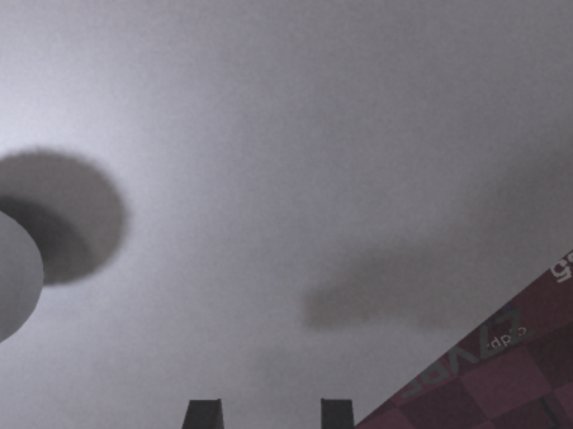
point (219, 42) observed depth - 123 millimeters
spatial distance point (129, 411) to point (219, 42) - 127 millimeters
point (197, 122) z-depth - 131 millimeters
